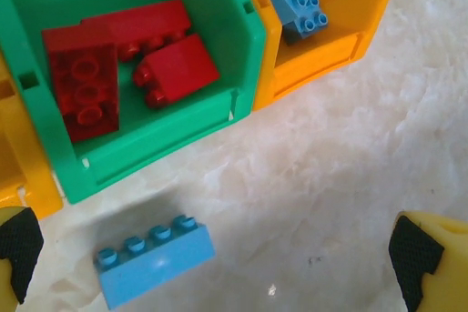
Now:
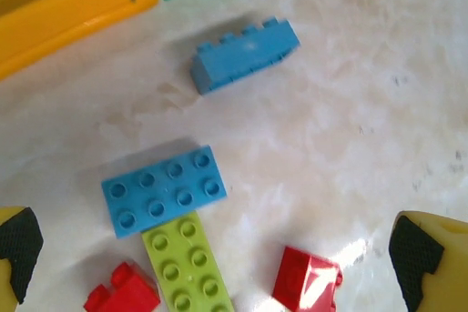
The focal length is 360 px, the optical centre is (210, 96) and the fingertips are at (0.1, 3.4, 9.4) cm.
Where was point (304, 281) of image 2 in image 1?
out of view
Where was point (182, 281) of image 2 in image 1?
out of view
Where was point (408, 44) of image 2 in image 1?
[327, 219]
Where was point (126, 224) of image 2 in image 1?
out of view
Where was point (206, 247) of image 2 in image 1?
out of view
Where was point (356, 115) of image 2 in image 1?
[264, 302]
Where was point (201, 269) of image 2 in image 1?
out of view
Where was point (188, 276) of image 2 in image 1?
out of view
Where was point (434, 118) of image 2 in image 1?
[340, 299]
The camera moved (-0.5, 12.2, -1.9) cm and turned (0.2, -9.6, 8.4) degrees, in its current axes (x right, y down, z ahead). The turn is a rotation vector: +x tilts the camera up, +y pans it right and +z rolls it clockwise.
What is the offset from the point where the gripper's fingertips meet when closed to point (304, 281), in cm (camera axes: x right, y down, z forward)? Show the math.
In image 1: out of view, so can't triangulate
Depth by eye: about 19.6 cm
Right of the camera: about 5.2 cm
Down from the camera: about 10.2 cm
From the fingertips = (right, down, depth) - fingertips = (5.2, 10.2, 19.6) - (0.1, 3.4, 9.4) = (5.1, 6.8, 10.2) cm
If I closed now, would that point be between the fingertips? no
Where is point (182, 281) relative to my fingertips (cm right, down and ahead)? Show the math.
In image 1: out of view, so can't triangulate
Depth by eye: about 18.7 cm
Right of the camera = (x - centre x) * depth / focal length = (182 - 210) * 18.7 / 360 = -1.5 cm
Down from the camera = (y - centre y) * depth / focal length = (281 - 96) * 18.7 / 360 = 9.6 cm
From the fingertips = (right, down, depth) - fingertips = (-1.5, 9.6, 18.7) - (0.1, 3.4, 9.4) = (-1.6, 6.2, 9.3) cm
If I closed now, would that point be between the fingertips? no
